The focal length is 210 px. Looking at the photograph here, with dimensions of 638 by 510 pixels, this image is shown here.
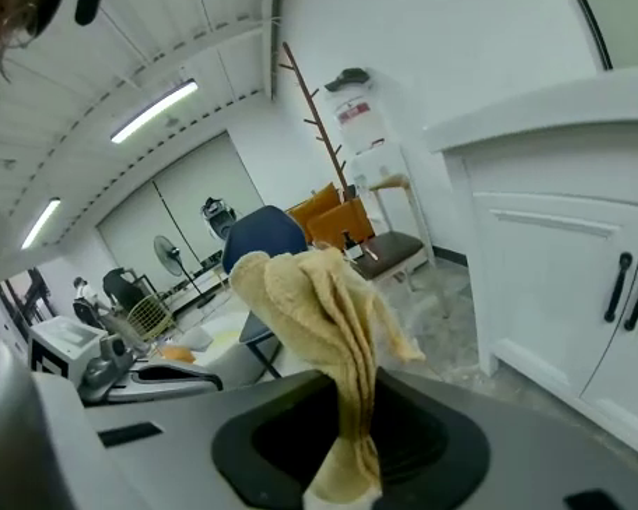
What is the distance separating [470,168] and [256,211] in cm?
101.0

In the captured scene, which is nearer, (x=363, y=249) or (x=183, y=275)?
(x=363, y=249)

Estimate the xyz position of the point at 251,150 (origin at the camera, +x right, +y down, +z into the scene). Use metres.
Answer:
(-1.289, -1.914, 3.718)

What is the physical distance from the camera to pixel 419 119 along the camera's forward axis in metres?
0.92

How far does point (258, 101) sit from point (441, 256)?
13.572 ft

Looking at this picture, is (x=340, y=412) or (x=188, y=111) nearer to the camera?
(x=340, y=412)

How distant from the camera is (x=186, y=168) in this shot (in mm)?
3669

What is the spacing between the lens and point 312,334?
9.3 centimetres

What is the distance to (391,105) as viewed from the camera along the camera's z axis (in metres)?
1.06

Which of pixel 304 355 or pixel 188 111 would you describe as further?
pixel 188 111

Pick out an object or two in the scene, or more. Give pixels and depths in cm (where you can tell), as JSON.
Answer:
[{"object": "cabinet doors", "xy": [586, 319]}, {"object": "cloth", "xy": [321, 319], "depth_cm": 9.4}]

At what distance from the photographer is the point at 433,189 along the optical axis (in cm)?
110.2

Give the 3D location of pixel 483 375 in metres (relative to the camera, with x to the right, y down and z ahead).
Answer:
(0.579, 0.442, 0.549)

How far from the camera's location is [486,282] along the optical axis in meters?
0.41

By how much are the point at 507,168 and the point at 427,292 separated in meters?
1.01

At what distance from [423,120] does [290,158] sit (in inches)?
129.55

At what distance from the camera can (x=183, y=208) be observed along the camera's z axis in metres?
3.81

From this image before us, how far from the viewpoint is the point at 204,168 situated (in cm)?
371.7
